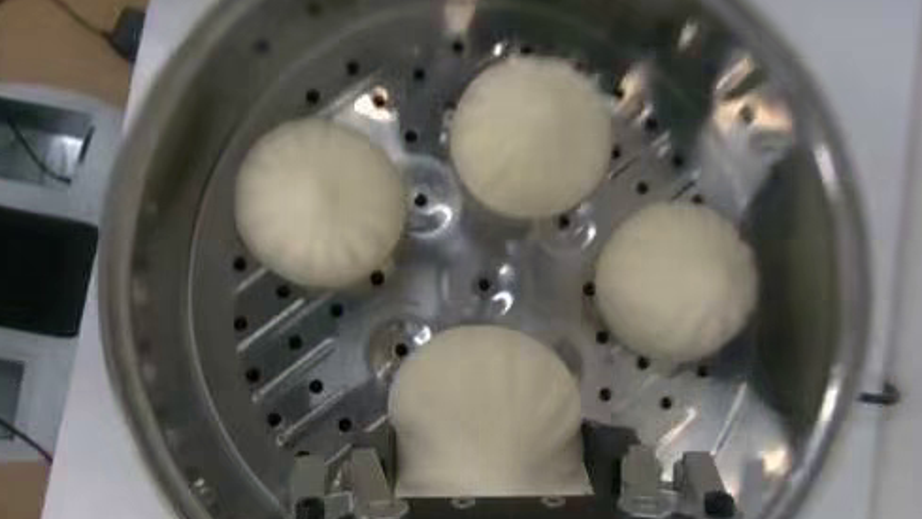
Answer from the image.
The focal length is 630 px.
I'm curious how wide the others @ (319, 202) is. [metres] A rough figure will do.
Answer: about 0.07 metres
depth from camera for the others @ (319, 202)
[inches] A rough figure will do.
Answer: about 10 inches
